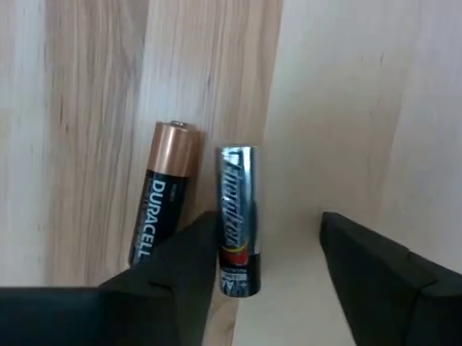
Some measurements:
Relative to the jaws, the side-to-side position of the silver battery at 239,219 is 0.01 m left.
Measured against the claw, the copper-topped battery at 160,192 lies left.
